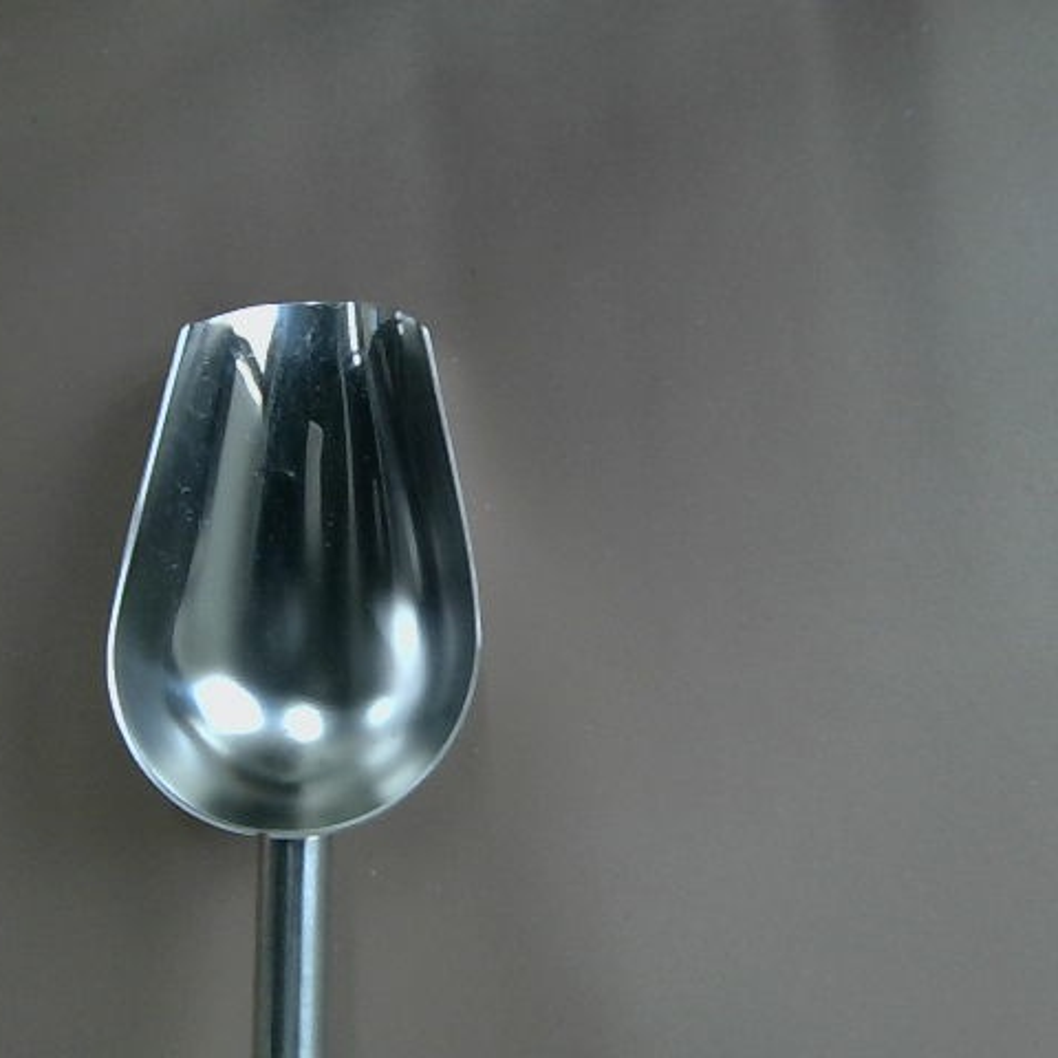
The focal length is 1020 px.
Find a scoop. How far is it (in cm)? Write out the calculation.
Pixel: (296, 627)
Edges: (109, 679), (472, 679)
Span in pixels = 472 − 109 = 363 px
Physical span ≈ 9.3 cm
Distance from the camera = focal length × physical span ÷ span in pixels = 1020 × 9.3 ÷ 363 = 26.1 cm
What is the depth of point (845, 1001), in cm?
27.3
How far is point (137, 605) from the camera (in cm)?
26.2
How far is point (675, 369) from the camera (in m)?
0.28
